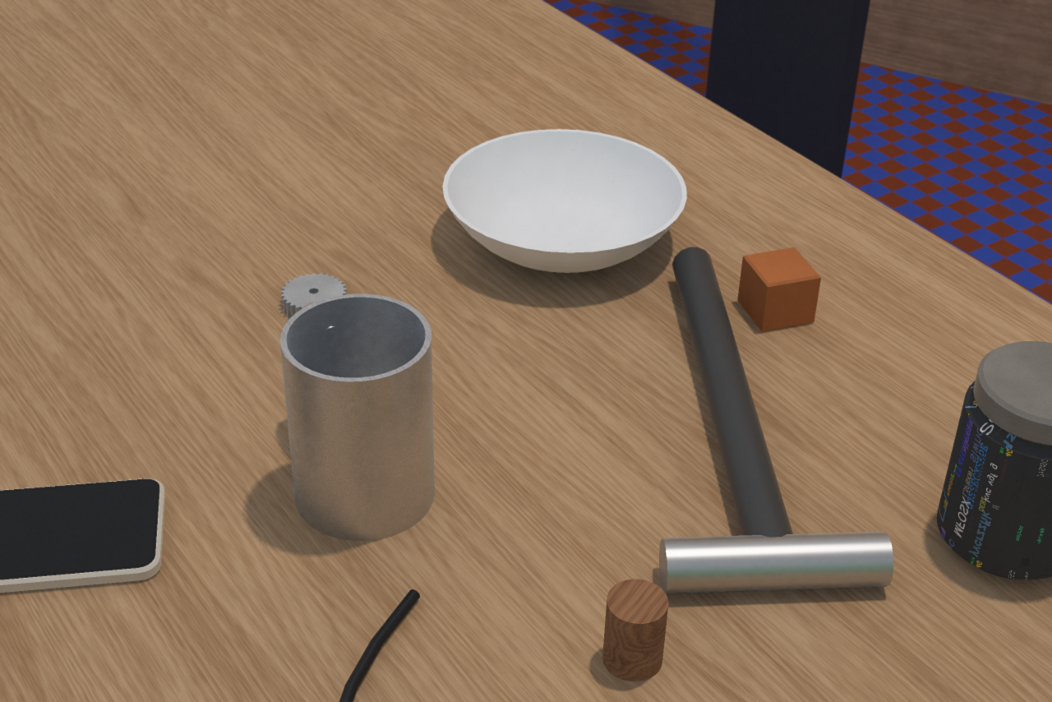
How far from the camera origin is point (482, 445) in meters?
0.83

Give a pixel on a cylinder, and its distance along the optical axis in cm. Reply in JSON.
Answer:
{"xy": [634, 630], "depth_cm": 68.0}

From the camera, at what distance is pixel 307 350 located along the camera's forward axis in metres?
0.77

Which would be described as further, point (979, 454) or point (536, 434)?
point (536, 434)

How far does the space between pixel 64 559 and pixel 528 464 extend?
0.797ft

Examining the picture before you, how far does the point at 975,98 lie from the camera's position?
122.51 inches

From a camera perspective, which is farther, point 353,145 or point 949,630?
point 353,145

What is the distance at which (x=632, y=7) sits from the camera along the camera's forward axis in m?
3.43

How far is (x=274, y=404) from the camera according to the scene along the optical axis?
2.822 ft

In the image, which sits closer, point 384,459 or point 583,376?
point 384,459

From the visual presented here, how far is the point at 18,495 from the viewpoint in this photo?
782 millimetres

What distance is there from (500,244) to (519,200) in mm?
107

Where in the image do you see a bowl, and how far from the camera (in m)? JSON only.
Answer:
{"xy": [564, 198], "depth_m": 1.039}

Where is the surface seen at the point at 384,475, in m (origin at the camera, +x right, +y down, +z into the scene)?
(-0.070, 0.061, 0.750)

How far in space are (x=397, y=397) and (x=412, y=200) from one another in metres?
0.34

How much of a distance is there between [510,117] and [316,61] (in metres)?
0.18

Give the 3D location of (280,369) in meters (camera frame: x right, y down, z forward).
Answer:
(-0.143, 0.011, 0.886)

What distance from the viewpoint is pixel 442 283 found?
0.96m

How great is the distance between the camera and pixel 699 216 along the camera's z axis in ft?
3.39
